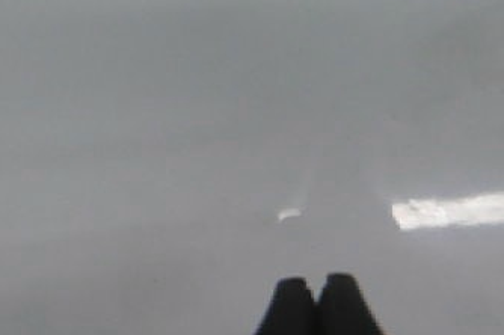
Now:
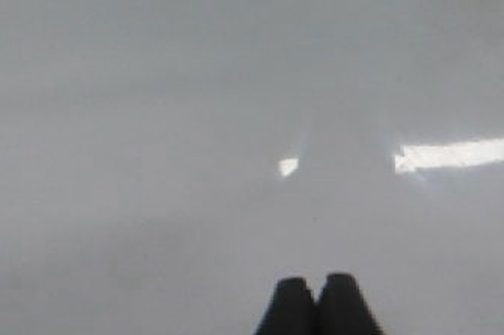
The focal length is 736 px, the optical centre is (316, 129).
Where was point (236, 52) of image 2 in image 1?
[241, 97]
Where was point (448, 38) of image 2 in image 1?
[439, 84]
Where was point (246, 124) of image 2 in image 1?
[251, 165]
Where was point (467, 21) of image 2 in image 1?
[455, 68]
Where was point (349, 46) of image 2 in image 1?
[346, 91]
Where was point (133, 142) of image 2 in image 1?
[144, 182]
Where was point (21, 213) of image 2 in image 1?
[37, 250]
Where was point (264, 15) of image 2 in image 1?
[268, 64]
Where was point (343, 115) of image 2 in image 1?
[341, 156]
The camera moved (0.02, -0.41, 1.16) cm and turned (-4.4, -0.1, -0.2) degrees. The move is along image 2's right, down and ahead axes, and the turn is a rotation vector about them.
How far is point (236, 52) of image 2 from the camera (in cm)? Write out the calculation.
In image 1: (241, 97)
Lens distortion: small
Without the rotation = (241, 97) rotated by (4.4, 0.1, 0.2) degrees = (242, 40)
Disparity in y = 40 − 52 = -12 px
Pixels from centre = 40 − 129 = -89 px
Depth = (focal length × move down − pixels from centre × move ahead) ÷ disparity = (736 × (-0.41) − (-89) × 1.16) ÷ (-12) = (-301.76 − (-103.24)) ÷ (-12) = -198.52 ÷ (-12) = 16.5 cm
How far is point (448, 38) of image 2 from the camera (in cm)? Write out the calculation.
In image 1: (439, 84)
Lens distortion: small
Without the rotation = (439, 84) rotated by (4.4, 0.1, 0.2) degrees = (442, 27)
Disparity in y = 27 − 38 = -11 px
Pixels from centre = 27 − 129 = -102 px
Depth = (focal length × move down − pixels from centre × move ahead) ÷ disparity = (736 × (-0.41) − (-102) × 1.16) ÷ (-11) = (-301.76 − (-118.32)) ÷ (-11) = -183.44 ÷ (-11) = 16.7 cm
